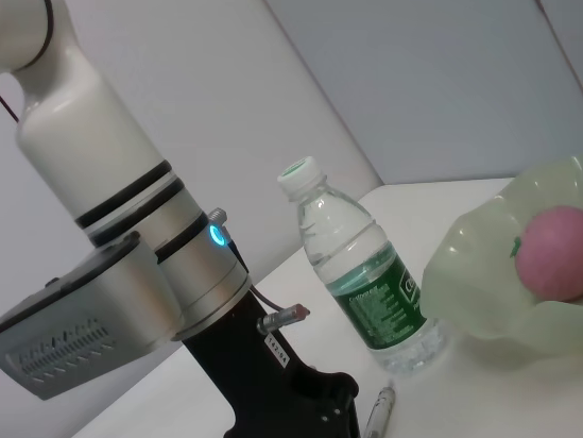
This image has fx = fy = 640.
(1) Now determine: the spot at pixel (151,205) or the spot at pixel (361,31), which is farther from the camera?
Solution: spot at pixel (361,31)
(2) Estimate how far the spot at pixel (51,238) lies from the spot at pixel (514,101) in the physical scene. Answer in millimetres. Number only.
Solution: 573
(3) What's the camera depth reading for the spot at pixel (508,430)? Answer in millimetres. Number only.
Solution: 378
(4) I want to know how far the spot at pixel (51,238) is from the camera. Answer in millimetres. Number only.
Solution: 825
